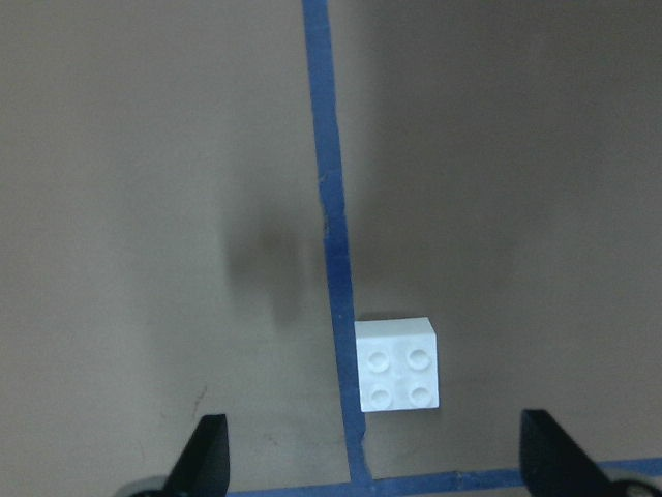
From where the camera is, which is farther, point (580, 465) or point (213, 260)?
point (213, 260)

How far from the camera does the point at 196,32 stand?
18.7 centimetres

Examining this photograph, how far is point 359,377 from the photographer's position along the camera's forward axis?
19.5 cm

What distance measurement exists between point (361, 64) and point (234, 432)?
0.171 m

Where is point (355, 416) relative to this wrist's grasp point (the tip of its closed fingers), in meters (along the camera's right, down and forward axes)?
(-0.003, 0.019, 0.060)

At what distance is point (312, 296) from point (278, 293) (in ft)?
0.049

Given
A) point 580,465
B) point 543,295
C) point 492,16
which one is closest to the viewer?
point 580,465

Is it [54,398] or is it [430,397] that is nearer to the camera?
[430,397]

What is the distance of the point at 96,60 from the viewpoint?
190mm

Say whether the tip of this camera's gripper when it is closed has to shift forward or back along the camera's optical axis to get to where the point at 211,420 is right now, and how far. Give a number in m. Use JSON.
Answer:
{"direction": "back", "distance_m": 0.021}

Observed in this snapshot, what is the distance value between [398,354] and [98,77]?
164 millimetres

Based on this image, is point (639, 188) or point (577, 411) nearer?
point (639, 188)

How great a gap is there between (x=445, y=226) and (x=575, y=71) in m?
0.078

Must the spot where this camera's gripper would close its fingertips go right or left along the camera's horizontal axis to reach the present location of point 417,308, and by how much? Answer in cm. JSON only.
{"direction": "right", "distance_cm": 2.4}

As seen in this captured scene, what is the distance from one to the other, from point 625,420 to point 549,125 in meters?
0.137

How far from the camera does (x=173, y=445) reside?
225 millimetres

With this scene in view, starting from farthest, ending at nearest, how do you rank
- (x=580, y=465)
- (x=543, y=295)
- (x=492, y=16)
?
(x=543, y=295) → (x=492, y=16) → (x=580, y=465)

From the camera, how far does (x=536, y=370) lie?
0.213 metres

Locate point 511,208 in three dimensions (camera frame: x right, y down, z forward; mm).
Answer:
(73, -17, 198)

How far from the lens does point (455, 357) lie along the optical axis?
21.3cm

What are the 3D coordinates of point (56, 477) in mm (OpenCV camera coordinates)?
(-133, 109, 230)

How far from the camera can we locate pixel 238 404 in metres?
0.220

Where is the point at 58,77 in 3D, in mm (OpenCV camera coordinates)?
(-110, -69, 191)

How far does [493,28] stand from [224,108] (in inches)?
4.30

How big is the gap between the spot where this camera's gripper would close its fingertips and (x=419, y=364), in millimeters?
40

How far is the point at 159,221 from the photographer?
0.665ft

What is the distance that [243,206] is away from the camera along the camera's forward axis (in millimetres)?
201
